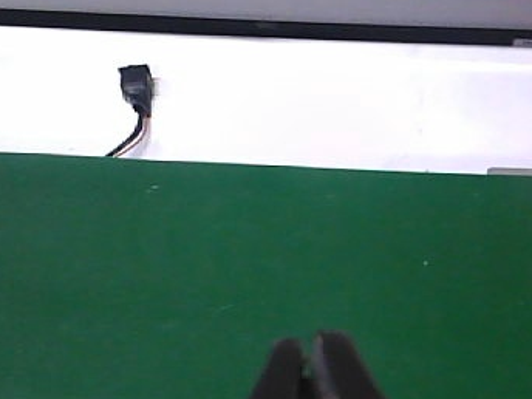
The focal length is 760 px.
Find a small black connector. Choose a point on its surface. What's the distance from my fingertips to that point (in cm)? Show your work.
Where the fingertips would meet: pixel (325, 396), depth ≈ 11.7 cm
Small black connector: pixel (136, 78), depth ≈ 51.8 cm
Forward = object depth − fingertip depth = 51.8 − 11.7 = 40.1 cm
Right of the fingertips ≈ -11.8 cm
Down from the fingertips ≈ -10.6 cm
Total distance = √(forward² + right² + down²) = √(40.1² + (-11.8)² + (-10.6)²) = 43.1 cm
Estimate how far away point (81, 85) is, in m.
0.538
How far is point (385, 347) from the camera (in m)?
0.326
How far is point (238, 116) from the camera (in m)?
0.510
